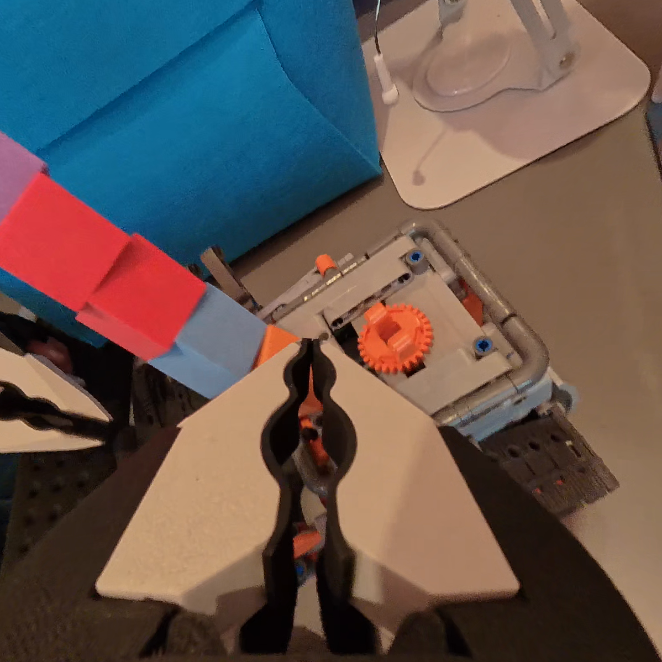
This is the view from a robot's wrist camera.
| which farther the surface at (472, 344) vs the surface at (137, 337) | The surface at (472, 344). |
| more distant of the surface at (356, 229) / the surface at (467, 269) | The surface at (356, 229). |
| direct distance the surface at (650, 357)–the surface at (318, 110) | 238mm. |
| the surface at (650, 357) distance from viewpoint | 240mm. |
